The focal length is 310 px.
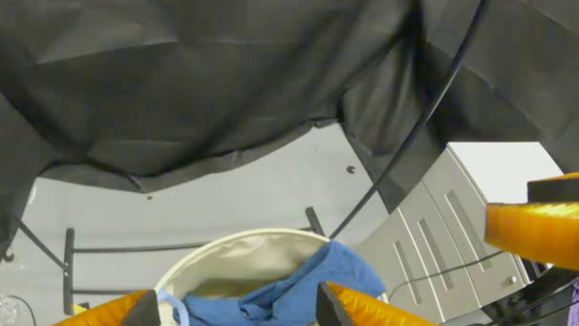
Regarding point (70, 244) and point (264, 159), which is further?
point (264, 159)

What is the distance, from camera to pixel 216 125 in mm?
1079

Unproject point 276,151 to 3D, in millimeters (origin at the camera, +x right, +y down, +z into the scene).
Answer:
(-54, -55, 1296)

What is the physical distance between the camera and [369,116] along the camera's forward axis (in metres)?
1.32

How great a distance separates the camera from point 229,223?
3.494 ft

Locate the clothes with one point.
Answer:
(261,322)

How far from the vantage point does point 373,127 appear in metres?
1.34

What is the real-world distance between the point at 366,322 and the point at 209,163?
112.8 centimetres

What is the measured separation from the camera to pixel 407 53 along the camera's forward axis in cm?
114.1

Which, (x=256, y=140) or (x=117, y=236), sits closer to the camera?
(x=117, y=236)

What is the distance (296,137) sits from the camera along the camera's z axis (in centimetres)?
134.7

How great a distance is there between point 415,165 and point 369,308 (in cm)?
110.1

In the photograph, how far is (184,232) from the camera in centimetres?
101.1

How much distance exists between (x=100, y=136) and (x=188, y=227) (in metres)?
0.48

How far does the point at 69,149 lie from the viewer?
91.9cm

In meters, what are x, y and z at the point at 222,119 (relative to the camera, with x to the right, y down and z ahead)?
(-0.241, -0.179, 1.067)

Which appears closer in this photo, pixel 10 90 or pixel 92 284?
pixel 10 90

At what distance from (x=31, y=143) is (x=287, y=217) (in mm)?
1042
